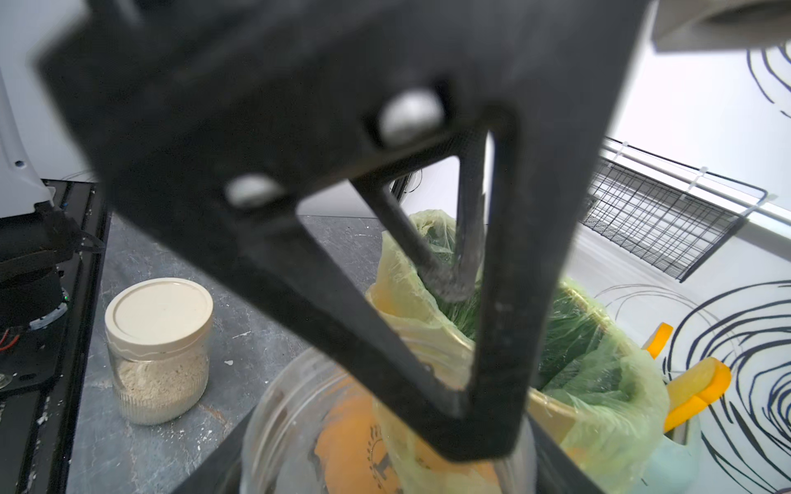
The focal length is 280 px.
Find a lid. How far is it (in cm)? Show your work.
Location: (157, 316)
Endpoints: (155, 278), (163, 358)
Apparent size = sqrt((163 - 155)^2 + (358 - 278)^2) = 80 px
Physical size: about 7.9 cm
Depth = focal length * physical size / apparent size = 280 * 7.9 / 80 = 27.6 cm
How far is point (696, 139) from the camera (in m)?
0.444
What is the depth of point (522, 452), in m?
0.073
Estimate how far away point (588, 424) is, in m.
0.153
